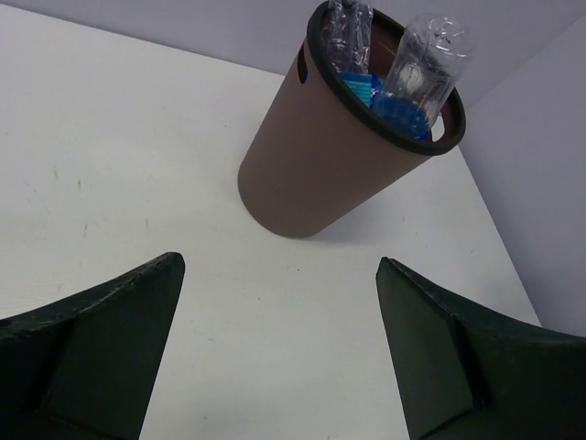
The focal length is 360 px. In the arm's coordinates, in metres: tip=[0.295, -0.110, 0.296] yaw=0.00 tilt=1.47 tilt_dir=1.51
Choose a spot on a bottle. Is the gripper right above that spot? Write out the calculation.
Bottle: at (436, 45)
Spot straight below the gripper: (154, 372)
Error right in the picture ~ 0.121 m
Error up in the picture ~ 0.211 m
Picture right, in the arm's axes = (cos(yaw), sin(yaw)) = (cos(0.00), sin(0.00)) = (1.000, 0.000)
Picture up, in the arm's axes = (-sin(yaw), cos(yaw)) = (0.000, 1.000)
Move = error right * picture right + error up * picture up = 0.121 * (1.000, 0.000) + 0.211 * (0.000, 1.000) = (0.121, 0.211) m
Target = tip + move = (0.295, -0.110) + (0.121, 0.211) = (0.416, 0.101) m
Distance to move = sqrt(0.121**2 + 0.211**2) = 0.243 m
Lined up (within 0.02 m)? 0.243 >= 0.02, so no
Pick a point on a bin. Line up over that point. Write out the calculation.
Bin: at (322, 153)
Spot straight below the gripper: (154, 372)
Error right in the picture ~ 0.090 m
Error up in the picture ~ 0.183 m
Picture right, in the arm's axes = (cos(yaw), sin(yaw)) = (cos(0.00), sin(0.00)) = (1.000, 0.000)
Picture up, in the arm's axes = (-sin(yaw), cos(yaw)) = (0.000, 1.000)
Move = error right * picture right + error up * picture up = 0.090 * (1.000, 0.000) + 0.183 * (0.000, 1.000) = (0.090, 0.183) m
Target = tip + move = (0.295, -0.110) + (0.090, 0.183) = (0.385, 0.073) m
Distance to move = sqrt(0.090**2 + 0.183**2) = 0.204 m
Lined up to begin with (within 0.02 m)? 0.204 >= 0.02, so no
